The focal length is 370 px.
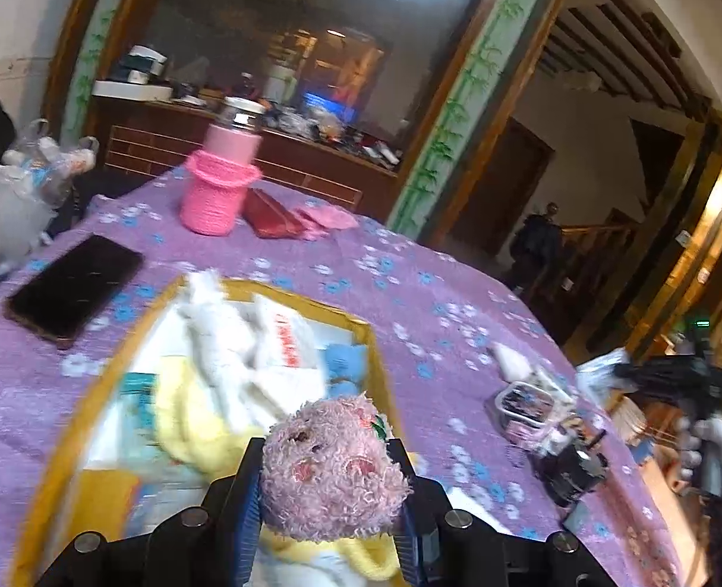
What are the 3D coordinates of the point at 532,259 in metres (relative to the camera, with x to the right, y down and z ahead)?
(1.627, -0.370, 3.213)

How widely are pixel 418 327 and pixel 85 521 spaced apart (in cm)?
43.5

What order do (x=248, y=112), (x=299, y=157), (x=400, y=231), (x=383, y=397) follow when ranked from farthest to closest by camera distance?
(x=400, y=231) > (x=299, y=157) > (x=248, y=112) > (x=383, y=397)

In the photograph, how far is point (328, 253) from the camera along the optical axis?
22.36 inches

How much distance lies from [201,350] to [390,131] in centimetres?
134.9

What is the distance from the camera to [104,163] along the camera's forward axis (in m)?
1.085

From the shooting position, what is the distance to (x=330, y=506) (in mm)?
81

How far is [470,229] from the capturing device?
4924 millimetres

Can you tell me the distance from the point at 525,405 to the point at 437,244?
3.913 feet

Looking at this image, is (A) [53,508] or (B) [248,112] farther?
(B) [248,112]

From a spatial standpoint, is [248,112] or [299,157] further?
[299,157]

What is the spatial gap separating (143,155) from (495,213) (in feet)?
15.004

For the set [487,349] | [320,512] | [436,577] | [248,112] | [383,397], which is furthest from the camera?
[487,349]

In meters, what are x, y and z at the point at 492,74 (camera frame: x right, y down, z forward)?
(0.564, -0.932, 1.263)

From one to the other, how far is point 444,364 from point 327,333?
0.172 meters

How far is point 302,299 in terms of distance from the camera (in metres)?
0.328

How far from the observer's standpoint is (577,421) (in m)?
0.474

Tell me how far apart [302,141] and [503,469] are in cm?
115.4

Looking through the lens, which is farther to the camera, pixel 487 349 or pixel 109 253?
pixel 487 349

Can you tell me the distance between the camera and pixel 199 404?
182 millimetres

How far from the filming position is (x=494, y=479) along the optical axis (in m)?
0.296

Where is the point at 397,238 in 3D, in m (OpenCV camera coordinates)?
(0.080, -0.120, 0.785)

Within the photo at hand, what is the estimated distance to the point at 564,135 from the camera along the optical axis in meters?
4.064
